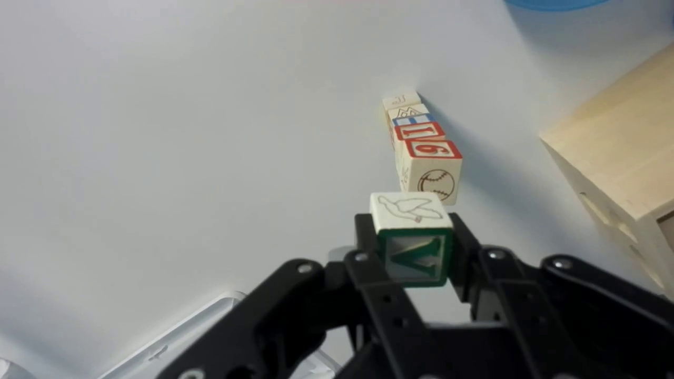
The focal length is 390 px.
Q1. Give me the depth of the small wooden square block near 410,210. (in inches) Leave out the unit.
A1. 6.4

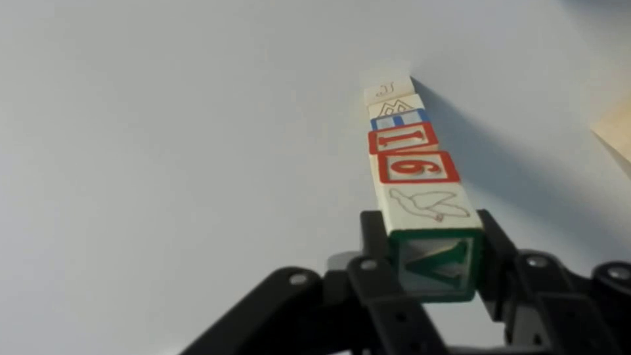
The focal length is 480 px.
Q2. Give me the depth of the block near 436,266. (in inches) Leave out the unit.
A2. 5.9

